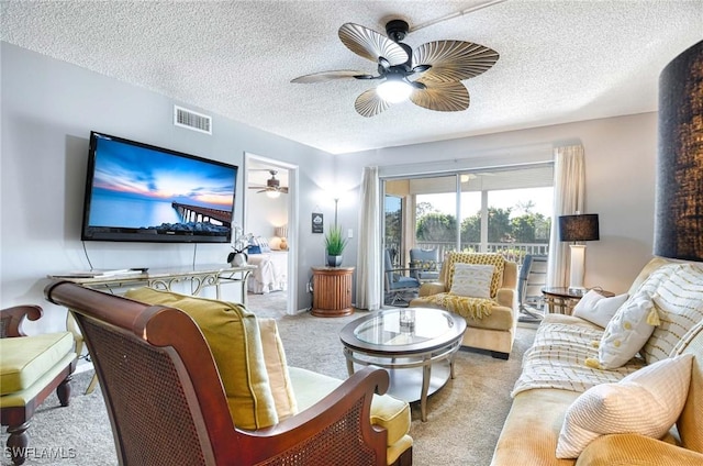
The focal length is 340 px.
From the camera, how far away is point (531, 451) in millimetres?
1051

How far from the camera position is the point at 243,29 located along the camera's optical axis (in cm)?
216

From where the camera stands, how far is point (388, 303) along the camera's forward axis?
5.36 m

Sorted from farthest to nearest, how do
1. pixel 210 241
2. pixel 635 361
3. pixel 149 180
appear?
pixel 210 241
pixel 149 180
pixel 635 361

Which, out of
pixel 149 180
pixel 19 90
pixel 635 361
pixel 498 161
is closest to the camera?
pixel 635 361

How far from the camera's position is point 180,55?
248 cm

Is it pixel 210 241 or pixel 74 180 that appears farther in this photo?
pixel 210 241

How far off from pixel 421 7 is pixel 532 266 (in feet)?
11.8

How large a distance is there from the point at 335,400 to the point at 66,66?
3202mm

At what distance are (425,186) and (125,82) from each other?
3.76 m

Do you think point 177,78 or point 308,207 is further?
point 308,207

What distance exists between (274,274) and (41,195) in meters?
4.12

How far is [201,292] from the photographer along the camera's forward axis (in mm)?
3582

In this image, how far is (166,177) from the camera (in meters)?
3.11

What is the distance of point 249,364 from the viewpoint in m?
0.89

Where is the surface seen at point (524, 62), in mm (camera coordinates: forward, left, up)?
(2525, -1279, 1262)

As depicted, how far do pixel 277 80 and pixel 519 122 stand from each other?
2.74m

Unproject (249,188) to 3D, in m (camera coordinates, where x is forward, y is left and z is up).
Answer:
(8.06, 2.40, 1.05)

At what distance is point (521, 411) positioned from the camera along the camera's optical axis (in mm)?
1322

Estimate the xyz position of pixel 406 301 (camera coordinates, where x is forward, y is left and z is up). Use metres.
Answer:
(5.42, -0.88, -1.09)

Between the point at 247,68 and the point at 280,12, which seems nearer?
the point at 280,12

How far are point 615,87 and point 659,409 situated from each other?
3019 millimetres

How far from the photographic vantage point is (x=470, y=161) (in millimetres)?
4477
